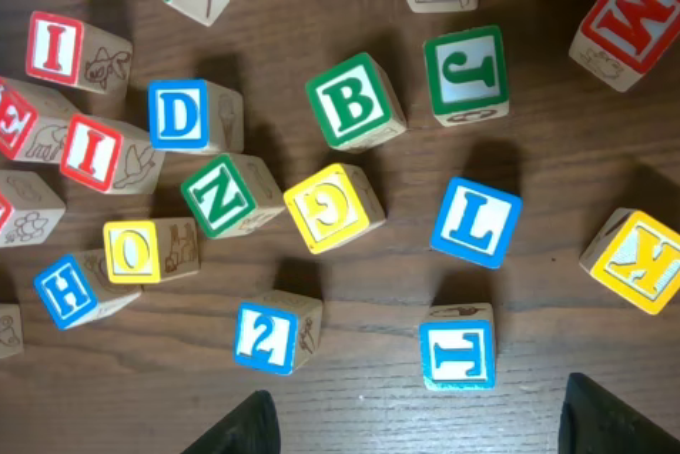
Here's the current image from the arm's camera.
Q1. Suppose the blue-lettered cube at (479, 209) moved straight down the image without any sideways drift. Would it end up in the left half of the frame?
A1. No.

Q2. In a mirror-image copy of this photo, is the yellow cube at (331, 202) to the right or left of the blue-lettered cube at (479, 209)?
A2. Right.

